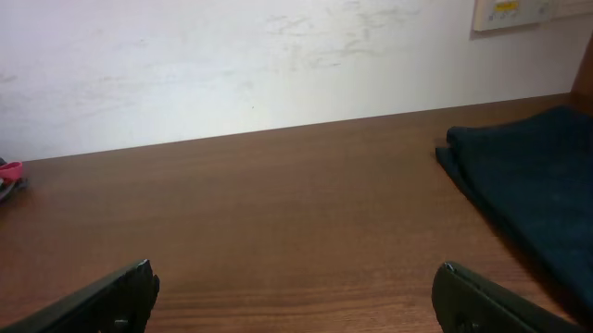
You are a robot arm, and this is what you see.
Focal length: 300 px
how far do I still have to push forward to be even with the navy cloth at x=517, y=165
0.28 meters
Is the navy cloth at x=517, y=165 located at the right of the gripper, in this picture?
yep
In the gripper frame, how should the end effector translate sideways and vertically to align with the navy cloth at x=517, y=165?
right 0.29 meters, down 0.09 meters
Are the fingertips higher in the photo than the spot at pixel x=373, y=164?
nope
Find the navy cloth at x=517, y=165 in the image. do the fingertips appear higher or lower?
lower
